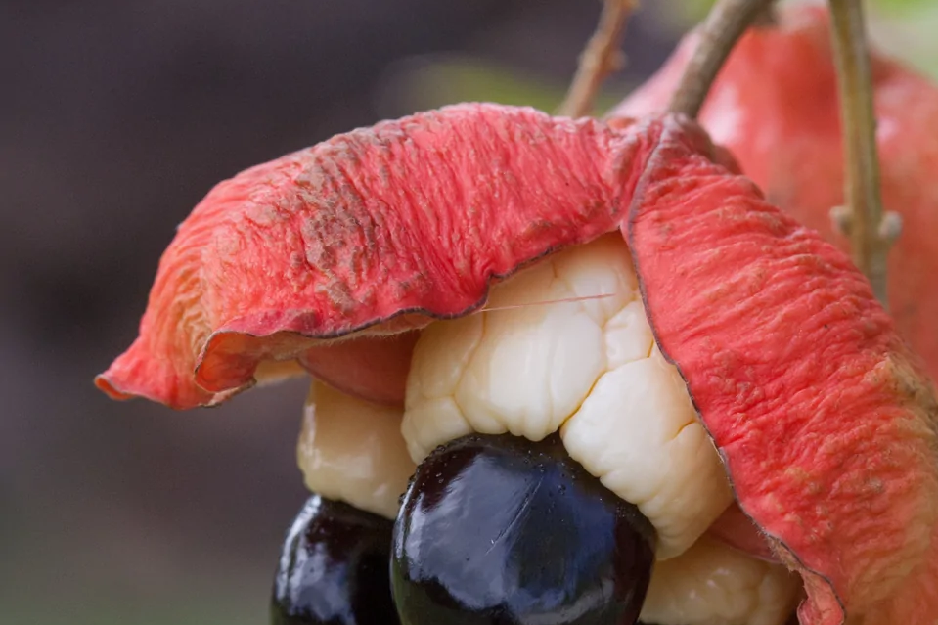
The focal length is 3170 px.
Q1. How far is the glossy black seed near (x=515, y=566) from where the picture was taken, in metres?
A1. Close to 0.272 metres.

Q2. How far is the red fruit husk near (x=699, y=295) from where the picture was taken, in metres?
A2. Close to 0.271 metres.

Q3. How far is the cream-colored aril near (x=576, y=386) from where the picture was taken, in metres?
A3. Close to 0.277 metres.

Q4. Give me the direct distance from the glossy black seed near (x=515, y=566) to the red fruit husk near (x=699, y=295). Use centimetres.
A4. ~2.8 centimetres

